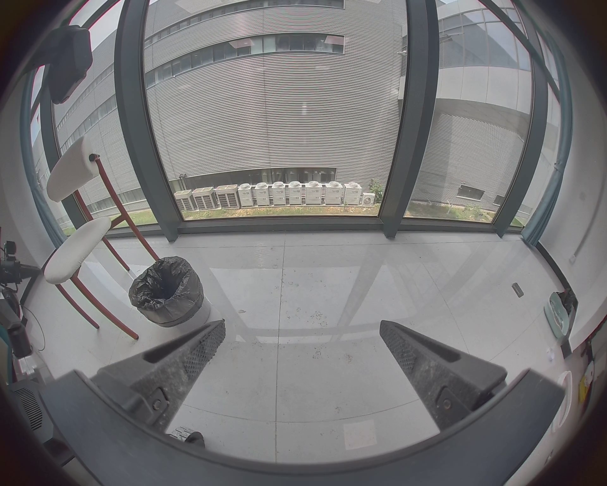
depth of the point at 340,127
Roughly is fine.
Its depth is about 73 centimeters.
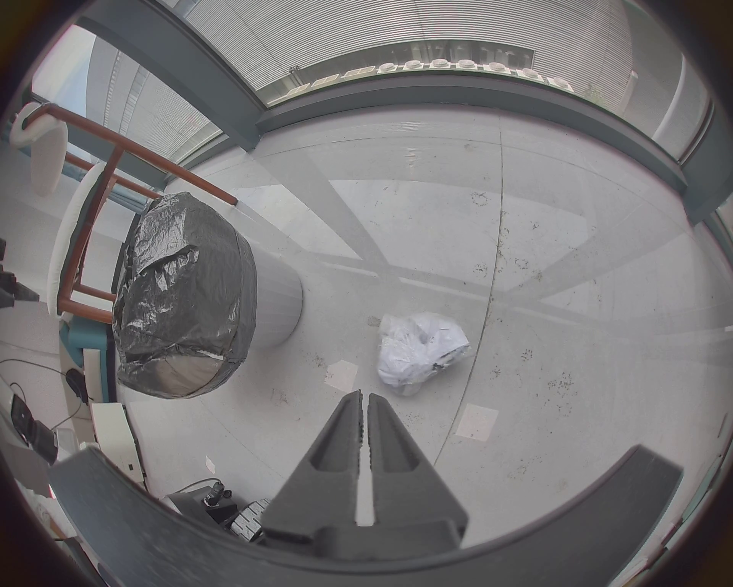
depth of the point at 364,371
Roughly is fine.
Its depth is about 31 centimeters.
